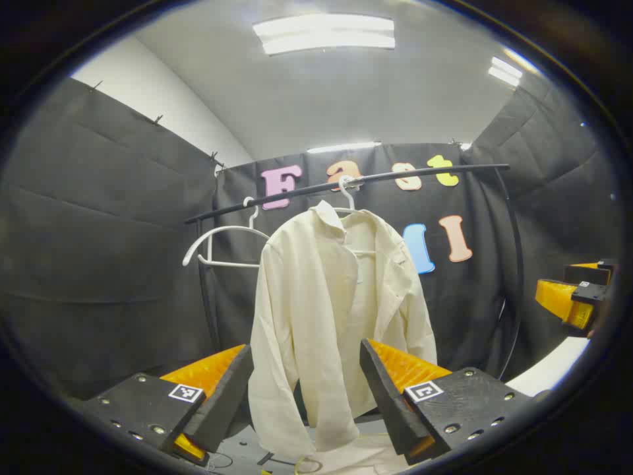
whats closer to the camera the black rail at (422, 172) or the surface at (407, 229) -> The black rail at (422, 172).
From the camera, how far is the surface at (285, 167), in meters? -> About 1.35m.
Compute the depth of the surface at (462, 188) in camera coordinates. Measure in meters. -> About 1.01m.
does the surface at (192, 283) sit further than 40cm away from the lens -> Yes.
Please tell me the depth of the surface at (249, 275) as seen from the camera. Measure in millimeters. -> About 1072mm.
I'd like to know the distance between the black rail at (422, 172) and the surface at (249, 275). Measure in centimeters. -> About 97cm.
